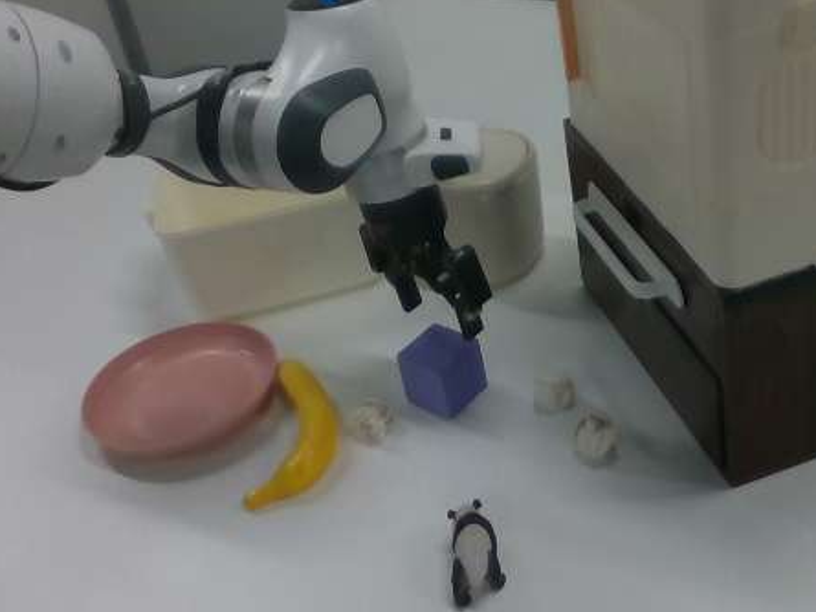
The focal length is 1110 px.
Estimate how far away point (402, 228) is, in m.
0.990
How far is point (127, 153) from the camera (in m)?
0.856
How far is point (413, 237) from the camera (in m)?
0.996
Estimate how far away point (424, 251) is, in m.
1.017
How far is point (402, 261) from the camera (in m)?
1.056
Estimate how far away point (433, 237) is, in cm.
100.6
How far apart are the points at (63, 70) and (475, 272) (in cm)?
44.1
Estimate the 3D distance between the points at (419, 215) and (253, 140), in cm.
18.9
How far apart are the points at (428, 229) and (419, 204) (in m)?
0.028
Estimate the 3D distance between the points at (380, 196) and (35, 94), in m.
0.361
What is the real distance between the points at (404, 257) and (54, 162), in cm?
42.1
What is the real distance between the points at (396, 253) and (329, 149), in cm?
20.7
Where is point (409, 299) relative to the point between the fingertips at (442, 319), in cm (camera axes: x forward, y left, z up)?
2.1, 3.5, 1.9
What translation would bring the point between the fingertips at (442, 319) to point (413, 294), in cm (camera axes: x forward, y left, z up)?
2.3, 3.1, 2.4
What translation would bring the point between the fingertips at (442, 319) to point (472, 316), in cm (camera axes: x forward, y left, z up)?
-5.5, -3.1, 0.7
